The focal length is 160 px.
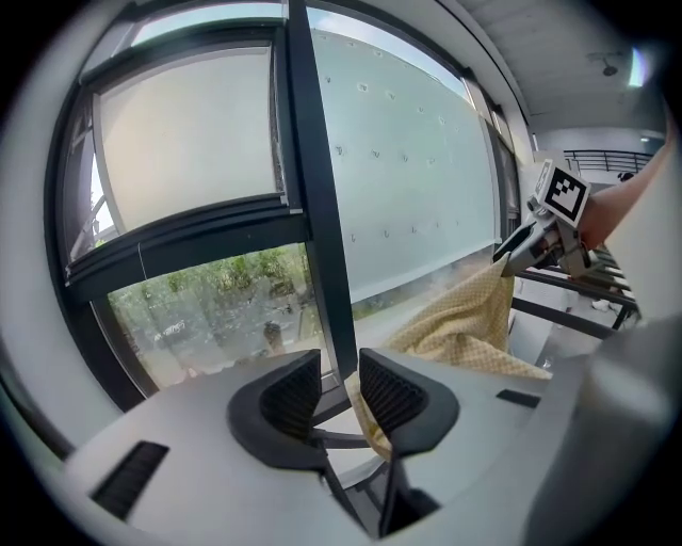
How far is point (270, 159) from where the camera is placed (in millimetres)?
409

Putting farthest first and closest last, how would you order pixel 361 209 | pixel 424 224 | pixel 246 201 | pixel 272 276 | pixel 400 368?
1. pixel 424 224
2. pixel 361 209
3. pixel 272 276
4. pixel 246 201
5. pixel 400 368

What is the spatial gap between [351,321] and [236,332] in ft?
1.258

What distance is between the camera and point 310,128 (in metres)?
0.341

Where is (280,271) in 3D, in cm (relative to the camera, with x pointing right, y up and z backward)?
(-18.5, 0.4, -47.7)

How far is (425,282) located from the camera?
85.3cm

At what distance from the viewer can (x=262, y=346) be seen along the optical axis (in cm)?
50.5

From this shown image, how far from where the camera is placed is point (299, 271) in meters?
0.493

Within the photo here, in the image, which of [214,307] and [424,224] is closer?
[214,307]

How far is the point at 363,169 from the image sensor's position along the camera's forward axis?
52.9 centimetres

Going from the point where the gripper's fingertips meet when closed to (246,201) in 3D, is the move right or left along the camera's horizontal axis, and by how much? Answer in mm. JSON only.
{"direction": "left", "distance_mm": 231}

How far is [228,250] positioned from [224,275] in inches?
5.16

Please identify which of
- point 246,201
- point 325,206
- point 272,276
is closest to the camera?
point 246,201

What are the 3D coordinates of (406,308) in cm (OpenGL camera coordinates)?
(35.8, -19.7, -83.1)

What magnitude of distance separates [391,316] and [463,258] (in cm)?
70.6

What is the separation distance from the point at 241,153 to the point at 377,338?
0.950 meters

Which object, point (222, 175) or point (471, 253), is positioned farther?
point (471, 253)

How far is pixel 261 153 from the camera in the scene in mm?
397

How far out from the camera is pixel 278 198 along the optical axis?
14.44 inches

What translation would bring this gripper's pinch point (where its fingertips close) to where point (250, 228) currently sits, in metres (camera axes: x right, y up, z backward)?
(-0.221, 0.158, -0.237)

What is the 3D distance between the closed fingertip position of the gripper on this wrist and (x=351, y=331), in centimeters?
41.7

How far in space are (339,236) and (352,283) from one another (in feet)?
0.779

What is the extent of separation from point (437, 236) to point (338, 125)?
2.265 ft

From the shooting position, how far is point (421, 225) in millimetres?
699

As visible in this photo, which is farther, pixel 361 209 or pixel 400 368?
pixel 361 209

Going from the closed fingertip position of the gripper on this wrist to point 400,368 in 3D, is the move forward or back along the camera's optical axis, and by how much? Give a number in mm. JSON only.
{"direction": "back", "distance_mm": 39}

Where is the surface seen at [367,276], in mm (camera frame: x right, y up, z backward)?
(104, -16, -634)
